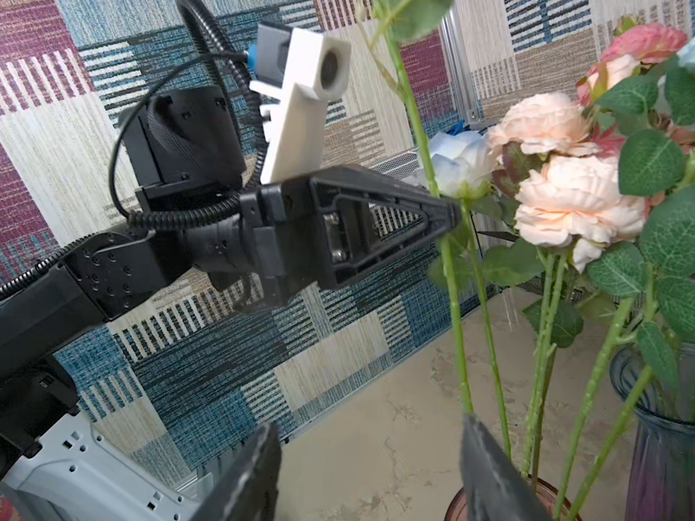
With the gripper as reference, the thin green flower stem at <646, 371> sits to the right.
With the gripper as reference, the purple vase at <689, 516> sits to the right.
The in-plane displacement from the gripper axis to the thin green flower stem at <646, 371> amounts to 16.5 centimeters to the right and 7.6 centimeters down.
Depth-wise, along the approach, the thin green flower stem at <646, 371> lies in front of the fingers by 9.7 centimeters.
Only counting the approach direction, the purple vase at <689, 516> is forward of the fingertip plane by 11.8 centimeters.
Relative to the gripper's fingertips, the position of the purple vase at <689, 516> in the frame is lower.
